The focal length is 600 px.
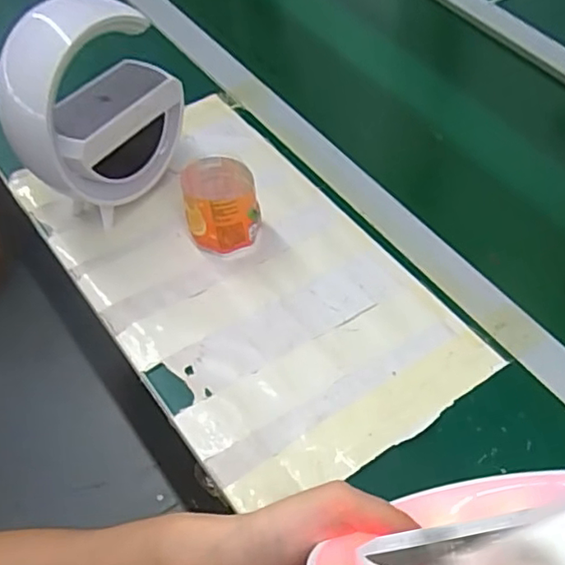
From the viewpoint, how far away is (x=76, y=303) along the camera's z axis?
1.366 metres

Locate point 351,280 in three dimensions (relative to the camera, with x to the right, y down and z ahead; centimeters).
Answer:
(6.1, 0.1, 52.0)

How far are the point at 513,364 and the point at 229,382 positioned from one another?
226 mm

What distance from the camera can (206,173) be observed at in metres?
0.552

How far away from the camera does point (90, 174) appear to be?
53.3cm

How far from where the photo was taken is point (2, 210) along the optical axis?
4.415 ft

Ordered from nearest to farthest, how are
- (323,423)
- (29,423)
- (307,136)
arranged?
(323,423)
(307,136)
(29,423)

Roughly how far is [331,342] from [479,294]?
14.1 cm

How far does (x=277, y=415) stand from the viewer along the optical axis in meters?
0.439

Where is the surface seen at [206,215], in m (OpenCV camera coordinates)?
(-0.060, -0.051, 0.515)

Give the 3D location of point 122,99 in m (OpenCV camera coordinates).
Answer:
(-0.128, -0.145, 0.547)

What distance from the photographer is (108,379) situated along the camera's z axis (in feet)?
4.490

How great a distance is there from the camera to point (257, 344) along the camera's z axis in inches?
18.99

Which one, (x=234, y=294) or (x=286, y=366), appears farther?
(x=234, y=294)

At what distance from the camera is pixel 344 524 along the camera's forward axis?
26.2 cm

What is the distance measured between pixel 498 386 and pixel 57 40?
42.6 centimetres

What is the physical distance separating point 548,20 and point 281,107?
49.0cm

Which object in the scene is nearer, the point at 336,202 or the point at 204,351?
the point at 204,351

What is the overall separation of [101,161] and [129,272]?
3.61 inches

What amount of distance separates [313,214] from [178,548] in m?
0.376

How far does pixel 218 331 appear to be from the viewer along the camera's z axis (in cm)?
49.4

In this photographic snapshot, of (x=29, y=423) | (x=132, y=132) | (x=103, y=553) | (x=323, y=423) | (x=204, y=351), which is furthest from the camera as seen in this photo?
(x=29, y=423)

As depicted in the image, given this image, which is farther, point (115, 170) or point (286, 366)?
point (115, 170)
